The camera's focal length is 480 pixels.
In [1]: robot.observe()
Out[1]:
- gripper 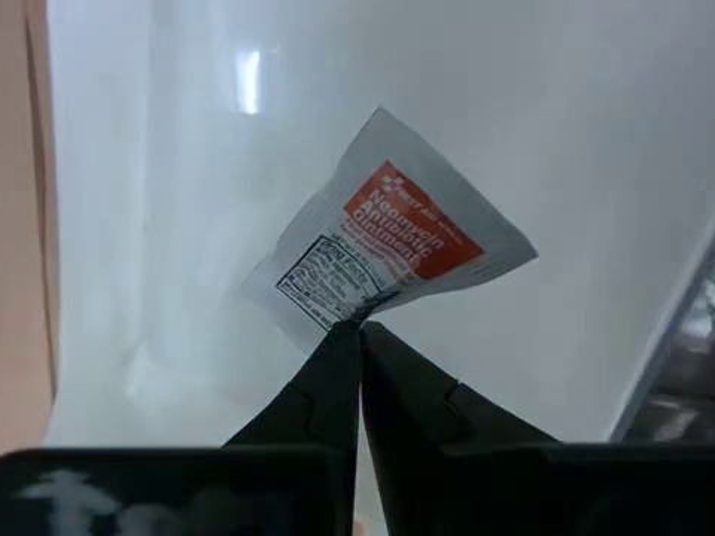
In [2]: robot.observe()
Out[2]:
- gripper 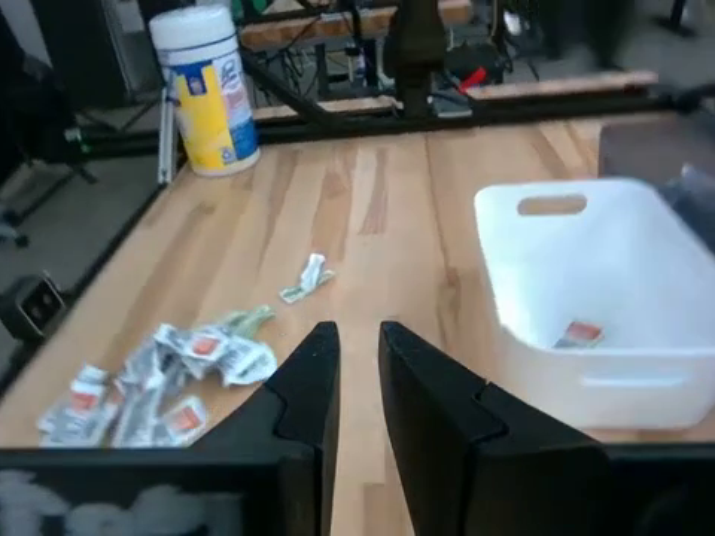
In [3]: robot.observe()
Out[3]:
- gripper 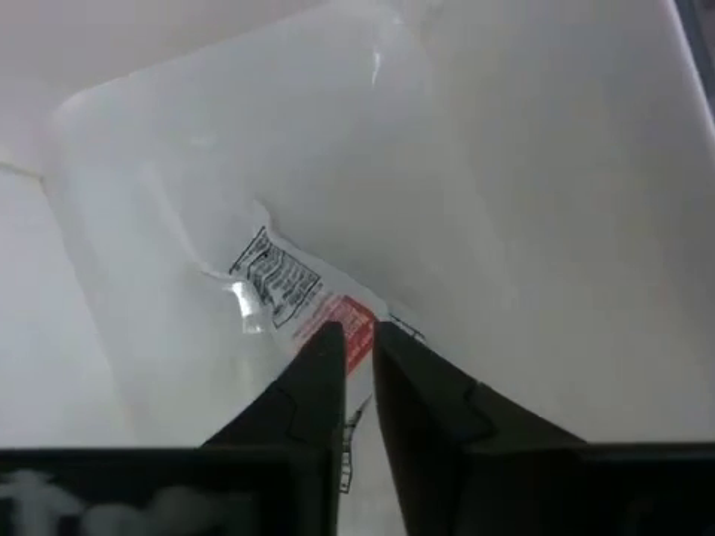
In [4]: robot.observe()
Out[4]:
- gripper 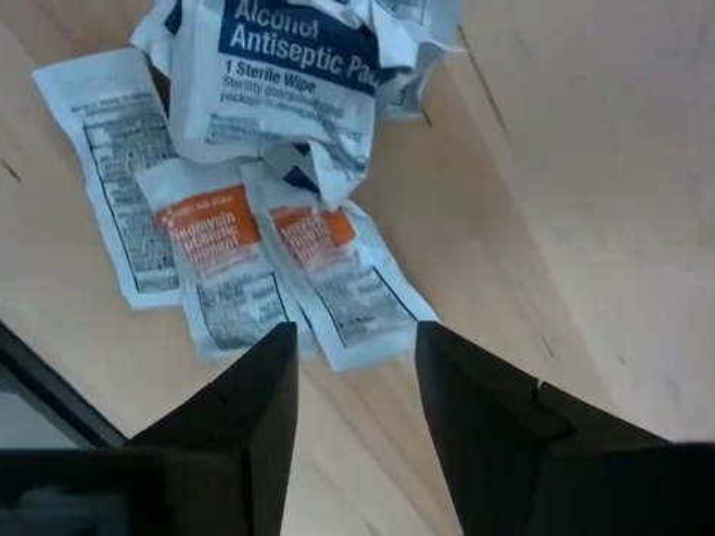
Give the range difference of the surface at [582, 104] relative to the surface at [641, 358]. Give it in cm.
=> -2.9 cm.
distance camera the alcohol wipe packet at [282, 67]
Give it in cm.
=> 8.4 cm.
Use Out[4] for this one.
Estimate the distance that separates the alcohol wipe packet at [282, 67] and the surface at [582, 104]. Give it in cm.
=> 5.8 cm.
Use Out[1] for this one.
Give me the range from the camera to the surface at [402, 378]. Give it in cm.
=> 7.7 cm.
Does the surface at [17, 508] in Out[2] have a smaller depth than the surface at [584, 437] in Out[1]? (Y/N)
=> Y.
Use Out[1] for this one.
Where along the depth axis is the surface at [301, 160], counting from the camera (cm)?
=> 16.2 cm.
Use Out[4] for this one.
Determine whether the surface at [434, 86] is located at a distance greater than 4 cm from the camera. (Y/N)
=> Y.
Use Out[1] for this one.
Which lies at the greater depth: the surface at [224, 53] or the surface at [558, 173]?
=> The surface at [558, 173].
